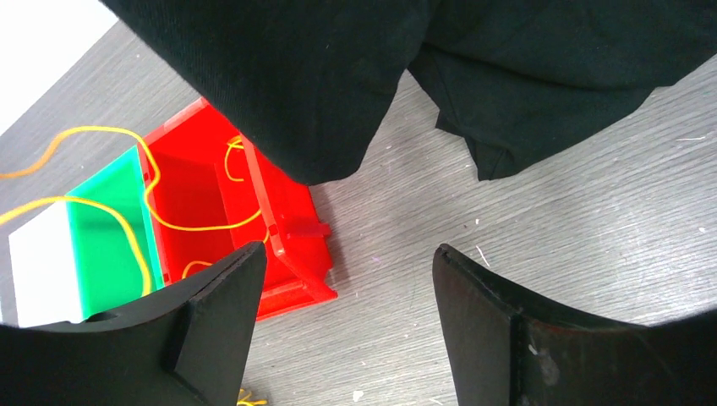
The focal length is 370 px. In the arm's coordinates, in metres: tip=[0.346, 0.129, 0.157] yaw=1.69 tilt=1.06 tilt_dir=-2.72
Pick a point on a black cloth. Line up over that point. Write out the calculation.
Black cloth: pixel (533, 69)
Spot straight below the gripper: (438, 250)
Error right in the picture ≈ 0.072 m
Error up in the picture ≈ 0.100 m
Picture right, in the arm's axes = (cos(yaw), sin(yaw)) = (cos(1.69), sin(1.69)) = (-0.119, 0.993)
Picture up, in the arm's axes = (-sin(yaw), cos(yaw)) = (-0.993, -0.119)
Move = error right × picture right + error up × picture up = 0.072 × (-0.119, 0.993) + 0.100 × (-0.993, -0.119) = (-0.108, 0.060) m
New position = tip + move = (0.346, 0.129) + (-0.108, 0.060) = (0.238, 0.189) m
Distance to move = √((-0.108)² + 0.060²) = 0.124 m
Lined up already (within 0.02 m)? 0.124 ≥ 0.02, so no
